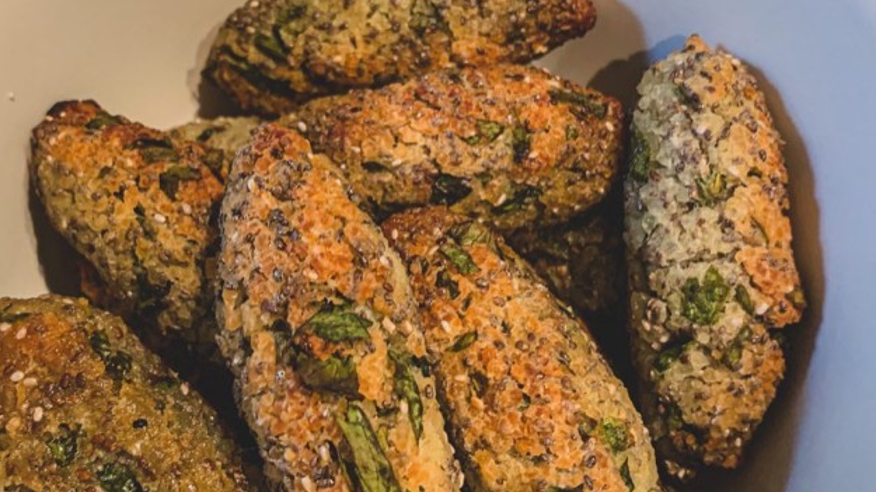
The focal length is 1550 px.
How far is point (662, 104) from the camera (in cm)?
29.5
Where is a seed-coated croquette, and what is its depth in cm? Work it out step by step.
Pixel: (705, 255)
Endpoints: (697, 37), (709, 461)
Size in the image = sqrt((709 - 697)^2 + (461 - 37)^2) = 424 px
Actual size ≈ 7.8 cm
Distance = focal length * actual size / size in the image = 1550 * 7.8 / 424 = 28.5 cm
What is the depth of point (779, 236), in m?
0.284
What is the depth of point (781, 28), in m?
0.291
